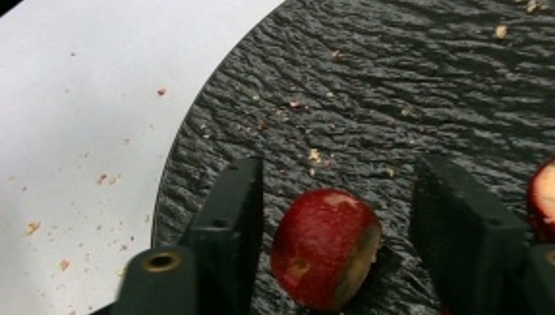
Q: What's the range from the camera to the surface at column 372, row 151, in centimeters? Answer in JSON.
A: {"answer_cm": 14.2}
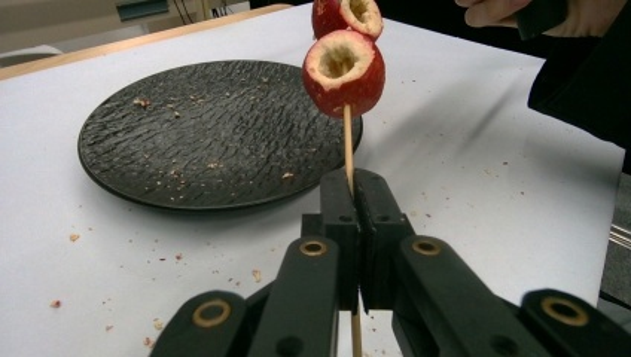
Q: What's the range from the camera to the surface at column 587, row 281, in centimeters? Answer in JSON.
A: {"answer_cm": 18.0}
